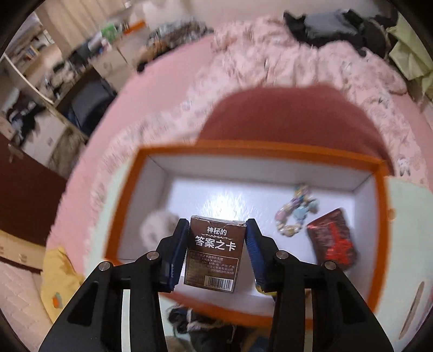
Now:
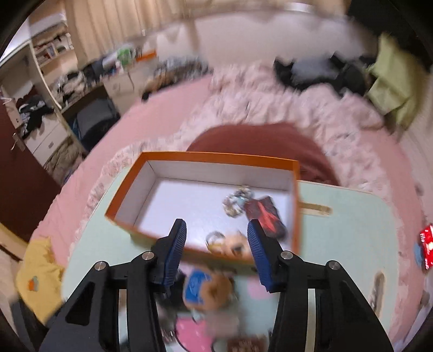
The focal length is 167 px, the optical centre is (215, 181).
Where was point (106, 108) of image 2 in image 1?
[100, 89]
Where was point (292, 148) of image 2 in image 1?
[351, 124]
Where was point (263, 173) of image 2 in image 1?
[336, 172]
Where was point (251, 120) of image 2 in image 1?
[276, 79]
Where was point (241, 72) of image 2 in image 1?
[248, 27]
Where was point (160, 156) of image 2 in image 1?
[166, 152]
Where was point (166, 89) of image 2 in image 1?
[162, 56]
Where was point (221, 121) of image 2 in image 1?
[237, 82]
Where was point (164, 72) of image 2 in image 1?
[158, 39]
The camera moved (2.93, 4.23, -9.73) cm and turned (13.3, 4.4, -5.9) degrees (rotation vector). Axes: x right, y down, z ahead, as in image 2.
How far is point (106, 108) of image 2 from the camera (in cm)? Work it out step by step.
Match in image 1: (100, 89)
Lens distortion: too large to triangulate
Depth ≈ 133.8 cm
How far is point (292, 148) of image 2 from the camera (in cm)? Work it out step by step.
Match in image 1: (351, 124)
Lens distortion: too large to triangulate
Depth ≈ 27.3 cm
